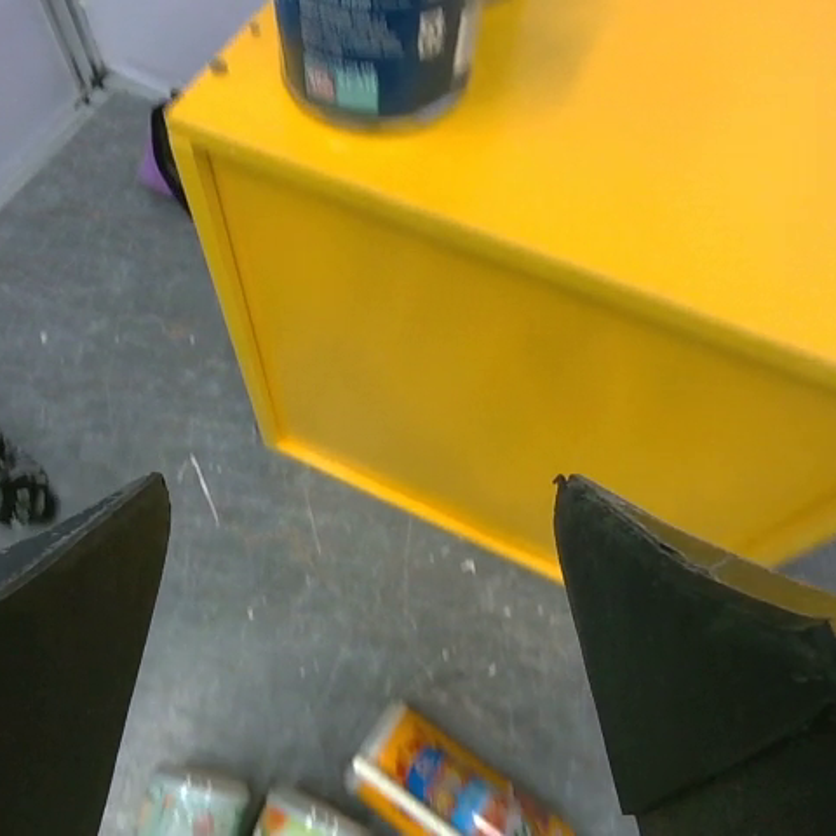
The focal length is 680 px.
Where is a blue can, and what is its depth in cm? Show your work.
Location: (364, 61)
Opposite edges: (283, 62), (469, 62)
Span in pixels = 469 − 283 = 186 px
Real span ≈ 7.5 cm
Depth = focal length × real span ÷ span in pixels = 680 × 7.5 ÷ 186 = 27.4 cm
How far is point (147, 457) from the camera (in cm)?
59.6
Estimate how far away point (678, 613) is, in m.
0.091
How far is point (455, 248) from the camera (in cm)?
28.3
